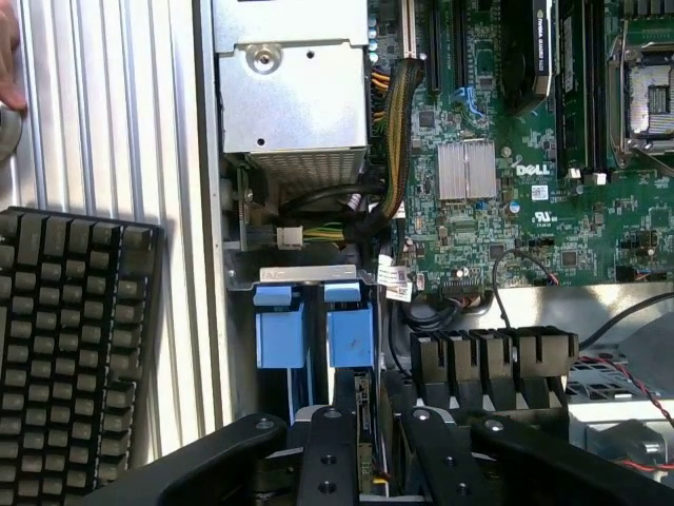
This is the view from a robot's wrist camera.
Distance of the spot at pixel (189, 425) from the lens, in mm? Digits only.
360
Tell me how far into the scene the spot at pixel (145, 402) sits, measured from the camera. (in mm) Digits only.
349
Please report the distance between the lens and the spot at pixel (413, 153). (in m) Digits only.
0.325
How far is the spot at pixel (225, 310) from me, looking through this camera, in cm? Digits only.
18.0
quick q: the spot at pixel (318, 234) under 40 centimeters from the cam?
yes
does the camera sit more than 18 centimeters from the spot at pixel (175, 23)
yes
